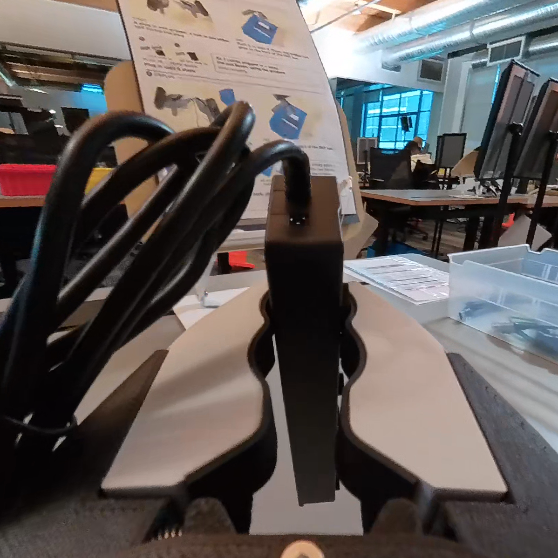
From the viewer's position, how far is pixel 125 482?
0.210 ft

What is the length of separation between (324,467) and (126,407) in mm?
94

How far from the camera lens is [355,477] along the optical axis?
6.9cm

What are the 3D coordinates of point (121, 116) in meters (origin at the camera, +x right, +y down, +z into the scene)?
(-0.029, -0.030, 0.075)

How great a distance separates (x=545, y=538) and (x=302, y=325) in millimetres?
72

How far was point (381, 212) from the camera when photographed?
287.9cm

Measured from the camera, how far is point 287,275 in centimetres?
10.1

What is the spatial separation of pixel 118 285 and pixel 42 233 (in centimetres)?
1.5

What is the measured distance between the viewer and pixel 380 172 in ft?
12.112

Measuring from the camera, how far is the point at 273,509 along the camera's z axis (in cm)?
25.6

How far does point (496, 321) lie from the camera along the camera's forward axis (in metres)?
0.512

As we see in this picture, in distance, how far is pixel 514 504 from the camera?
55 mm

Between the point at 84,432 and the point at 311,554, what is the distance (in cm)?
5.0

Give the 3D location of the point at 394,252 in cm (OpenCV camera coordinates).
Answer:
(99.0, -21.4, 312.3)

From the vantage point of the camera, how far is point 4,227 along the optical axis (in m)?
1.759

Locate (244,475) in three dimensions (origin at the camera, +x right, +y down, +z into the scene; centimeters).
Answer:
(-0.6, 3.7, 6.9)

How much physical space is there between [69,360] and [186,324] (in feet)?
1.581
